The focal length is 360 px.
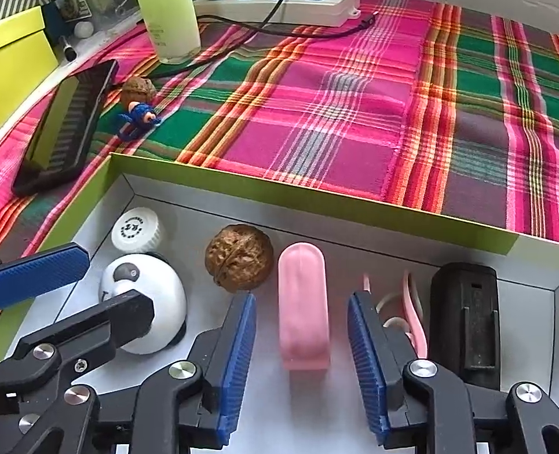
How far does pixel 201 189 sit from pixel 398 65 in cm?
18.8

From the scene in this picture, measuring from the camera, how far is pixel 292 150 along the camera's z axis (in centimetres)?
20.6

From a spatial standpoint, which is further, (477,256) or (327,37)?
(327,37)

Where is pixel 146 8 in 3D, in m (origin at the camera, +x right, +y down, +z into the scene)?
(-0.123, -0.194, 0.262)

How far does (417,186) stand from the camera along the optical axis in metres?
0.177

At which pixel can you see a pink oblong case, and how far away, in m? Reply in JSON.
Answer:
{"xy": [304, 317], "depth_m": 0.123}

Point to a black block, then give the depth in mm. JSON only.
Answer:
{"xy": [466, 322], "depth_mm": 110}

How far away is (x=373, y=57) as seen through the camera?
0.257 m

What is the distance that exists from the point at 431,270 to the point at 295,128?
0.121 metres

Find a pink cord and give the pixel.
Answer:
(411,311)

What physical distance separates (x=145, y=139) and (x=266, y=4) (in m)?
0.199

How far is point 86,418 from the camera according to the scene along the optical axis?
61 millimetres

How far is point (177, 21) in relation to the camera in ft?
0.892

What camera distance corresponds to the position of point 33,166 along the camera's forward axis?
236 mm

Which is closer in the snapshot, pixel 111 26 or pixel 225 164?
pixel 225 164

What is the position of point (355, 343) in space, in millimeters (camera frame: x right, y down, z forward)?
(23, 36, 104)

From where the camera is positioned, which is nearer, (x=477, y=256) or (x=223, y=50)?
(x=477, y=256)

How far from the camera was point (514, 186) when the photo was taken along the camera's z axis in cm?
16.8

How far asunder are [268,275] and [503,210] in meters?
0.126

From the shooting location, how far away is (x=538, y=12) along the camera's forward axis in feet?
1.040
